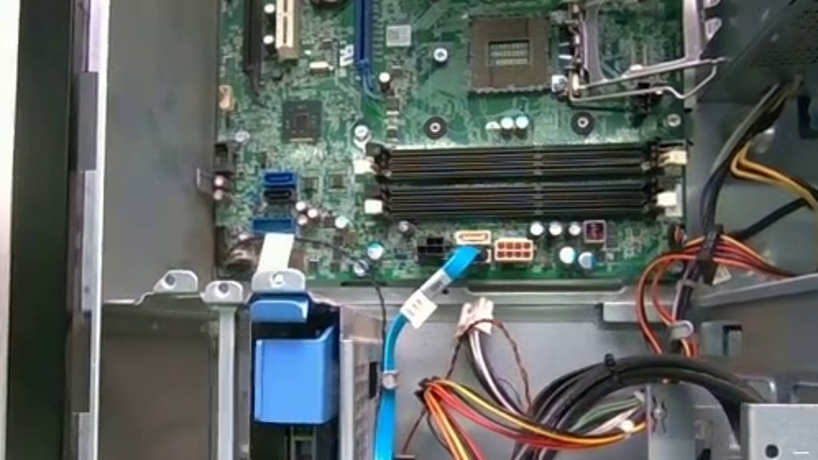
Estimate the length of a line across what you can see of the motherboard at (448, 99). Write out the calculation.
True size ≈ 24.0 cm
Endpoints: (219, 99), (684, 99)
Apparent size = 684 - 219 = 465 px
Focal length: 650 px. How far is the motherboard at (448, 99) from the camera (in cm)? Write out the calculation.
Depth = focal length × true size / apparent size = 650 × 24.0 / 465 = 33.5 cm
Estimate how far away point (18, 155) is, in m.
0.20
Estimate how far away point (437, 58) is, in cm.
33.9
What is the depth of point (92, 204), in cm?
20.4
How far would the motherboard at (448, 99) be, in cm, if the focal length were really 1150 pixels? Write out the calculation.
Depth = focal length × true size / apparent size = 1150 × 24.0 / 465 = 59.4 cm
